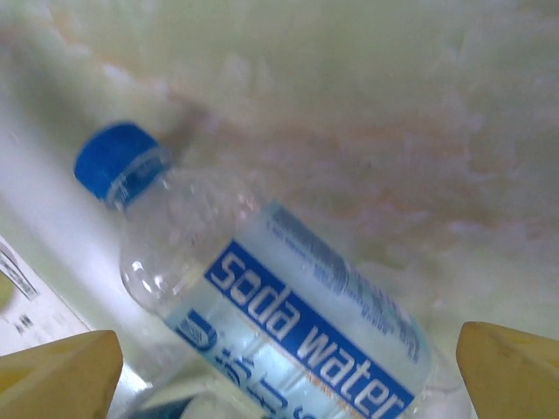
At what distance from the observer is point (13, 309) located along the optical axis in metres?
0.181

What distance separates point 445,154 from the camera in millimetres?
149

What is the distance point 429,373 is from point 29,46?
0.736 ft

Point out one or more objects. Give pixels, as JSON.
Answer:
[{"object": "soda water bottle", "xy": [288, 296]}]

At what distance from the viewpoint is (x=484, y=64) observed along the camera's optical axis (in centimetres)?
14.4

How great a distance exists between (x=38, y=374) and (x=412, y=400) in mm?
101

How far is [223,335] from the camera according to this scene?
0.362ft

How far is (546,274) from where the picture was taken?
15.0cm

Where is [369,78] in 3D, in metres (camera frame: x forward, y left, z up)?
(0.150, -0.038, 0.058)

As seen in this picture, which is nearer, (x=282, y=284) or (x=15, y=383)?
(x=15, y=383)

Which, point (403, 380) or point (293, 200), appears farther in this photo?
point (293, 200)

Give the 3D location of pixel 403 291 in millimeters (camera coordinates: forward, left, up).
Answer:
(158, -56, -38)

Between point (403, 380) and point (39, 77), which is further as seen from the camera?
point (39, 77)

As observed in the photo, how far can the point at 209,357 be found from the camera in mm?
113

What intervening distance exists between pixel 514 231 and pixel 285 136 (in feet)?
0.364

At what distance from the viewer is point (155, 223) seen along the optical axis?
0.121 metres

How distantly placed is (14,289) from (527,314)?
0.839 feet

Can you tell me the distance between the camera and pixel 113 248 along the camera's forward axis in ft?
0.561
